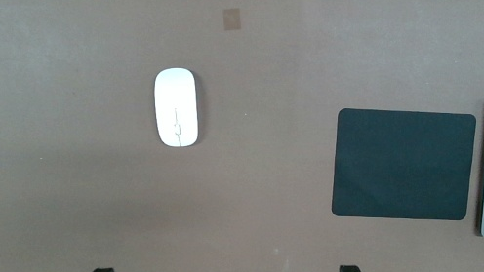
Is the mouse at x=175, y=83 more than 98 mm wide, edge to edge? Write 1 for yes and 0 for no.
0

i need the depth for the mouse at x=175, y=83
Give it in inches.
21 in

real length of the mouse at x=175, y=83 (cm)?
11 cm

